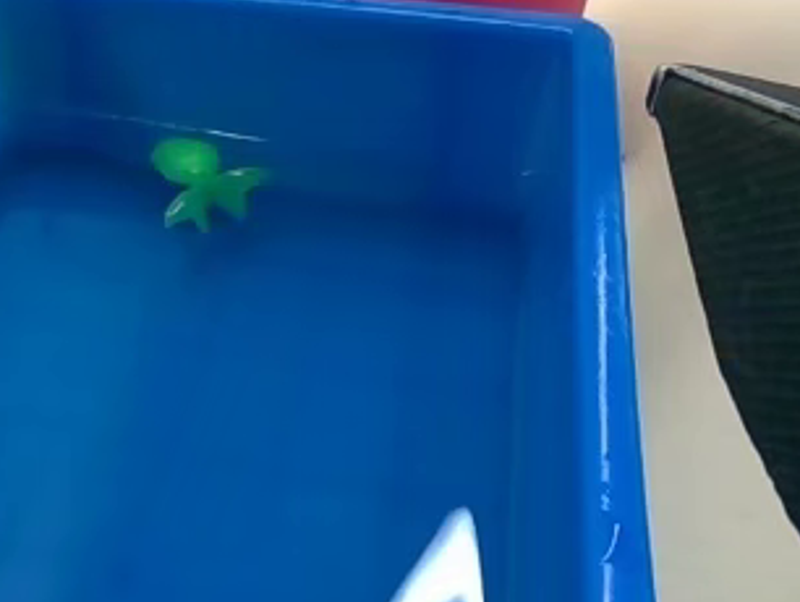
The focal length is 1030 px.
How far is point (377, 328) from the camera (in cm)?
27.7
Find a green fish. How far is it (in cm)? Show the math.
Position in the image: (186, 160)
Edges: (210, 145), (210, 221)
Size in the image = 221 - 145 = 76 px
Physical size ≈ 2.3 cm
Depth = focal length · physical size / size in the image = 1030 · 2.3 / 76 = 31.2 cm
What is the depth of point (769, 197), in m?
0.080
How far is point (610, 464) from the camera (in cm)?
16.5
